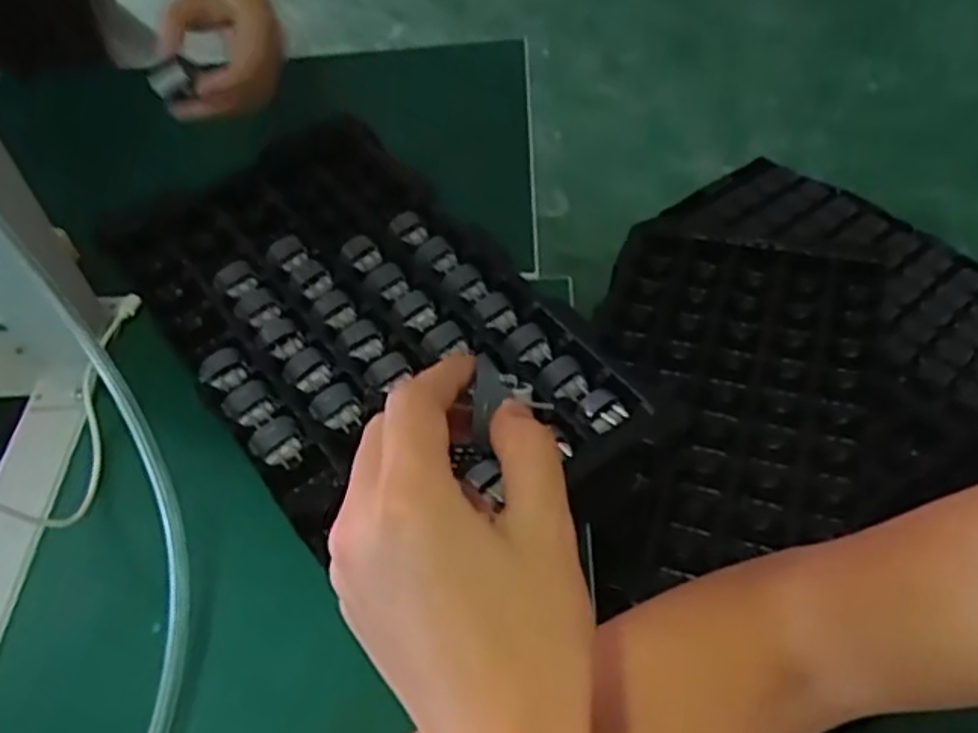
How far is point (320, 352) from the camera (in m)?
0.510
